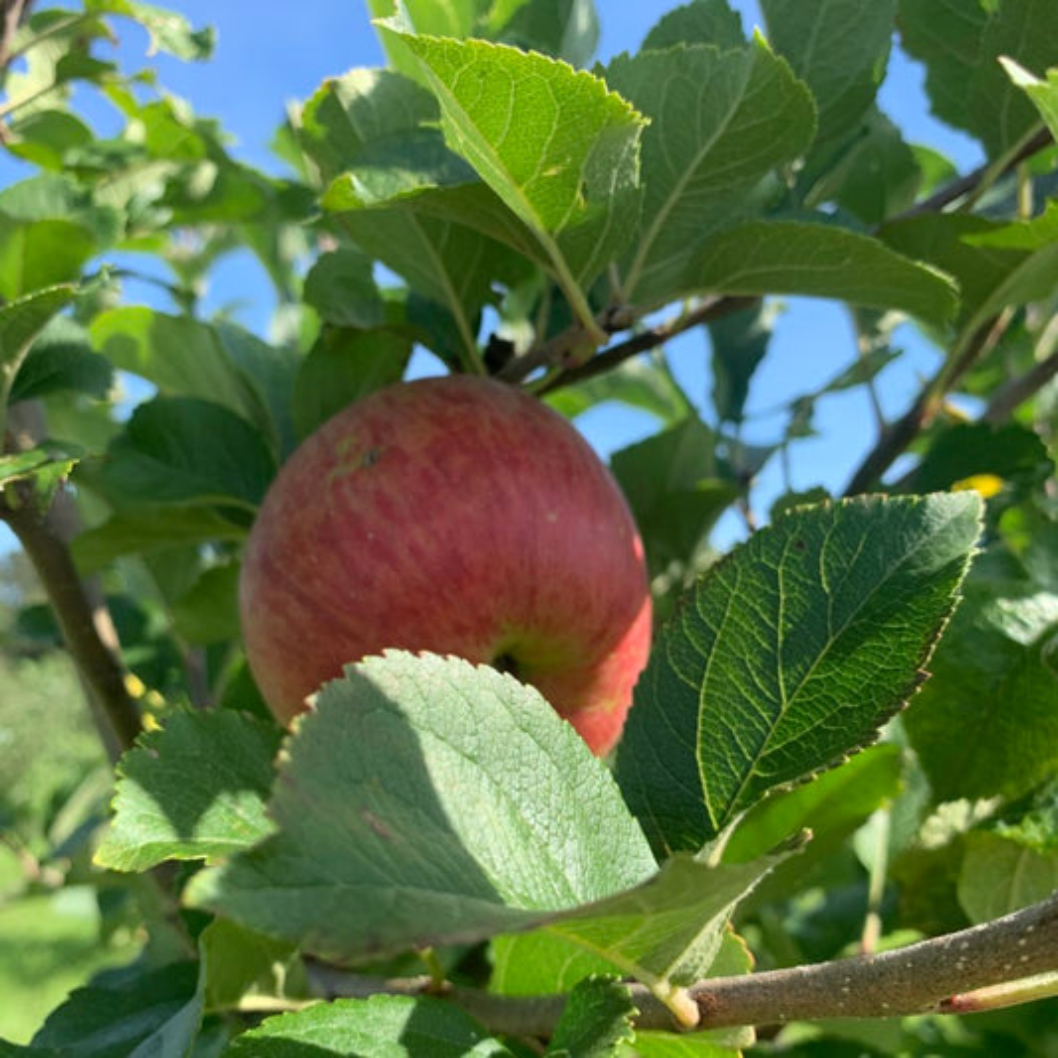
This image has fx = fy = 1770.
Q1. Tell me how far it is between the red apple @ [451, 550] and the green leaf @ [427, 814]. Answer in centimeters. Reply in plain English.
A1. The 3D distance between the red apple @ [451, 550] and the green leaf @ [427, 814] comes to 9.2 cm.

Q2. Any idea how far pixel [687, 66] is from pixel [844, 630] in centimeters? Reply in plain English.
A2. The estimated distance from pixel [844, 630] to pixel [687, 66] is 10.9 cm.

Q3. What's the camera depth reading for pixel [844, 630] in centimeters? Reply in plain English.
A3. The camera sees pixel [844, 630] at a depth of 27.5 cm.

